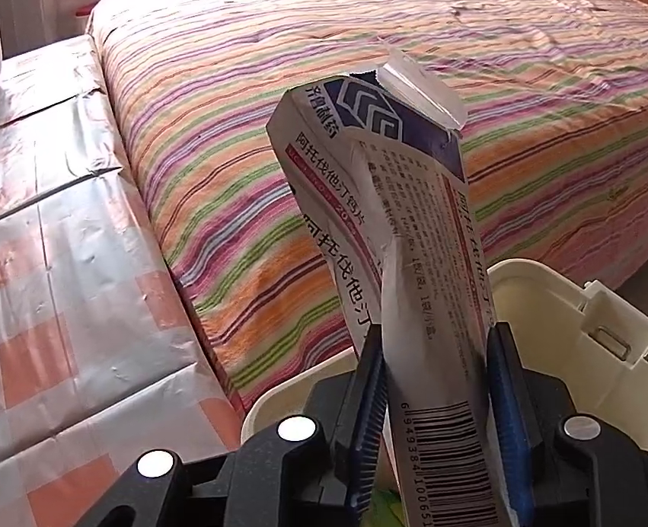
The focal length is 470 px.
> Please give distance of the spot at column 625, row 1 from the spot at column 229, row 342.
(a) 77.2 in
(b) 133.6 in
(a)
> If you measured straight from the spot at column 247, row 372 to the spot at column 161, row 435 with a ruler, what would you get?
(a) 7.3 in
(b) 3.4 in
(b)
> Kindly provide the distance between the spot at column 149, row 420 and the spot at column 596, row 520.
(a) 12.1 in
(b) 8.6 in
(b)
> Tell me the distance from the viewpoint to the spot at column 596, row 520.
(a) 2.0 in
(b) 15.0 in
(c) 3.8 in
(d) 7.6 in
(a)
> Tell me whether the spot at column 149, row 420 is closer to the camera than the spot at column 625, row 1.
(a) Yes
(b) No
(a)
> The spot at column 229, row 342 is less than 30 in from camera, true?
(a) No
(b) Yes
(b)
